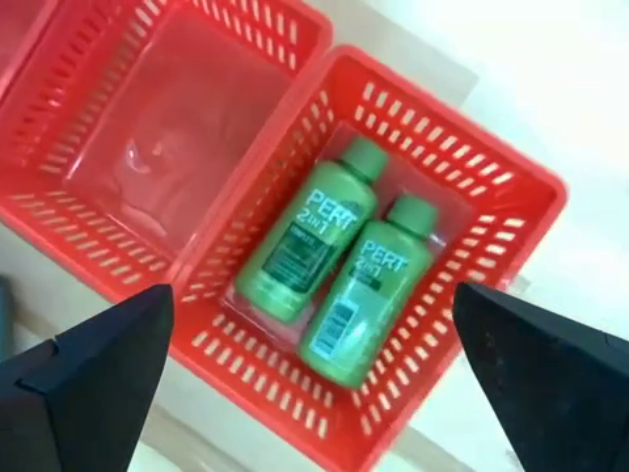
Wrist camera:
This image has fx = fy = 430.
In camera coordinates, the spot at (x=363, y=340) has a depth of 208 mm.
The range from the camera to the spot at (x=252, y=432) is 242 mm.
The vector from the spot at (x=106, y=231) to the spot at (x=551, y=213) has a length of 213 mm.
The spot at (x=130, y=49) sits 229 mm from the camera.
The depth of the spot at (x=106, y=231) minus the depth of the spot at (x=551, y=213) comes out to 49 mm.
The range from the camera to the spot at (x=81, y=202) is 235 mm.
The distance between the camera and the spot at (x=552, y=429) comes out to 79 mm.
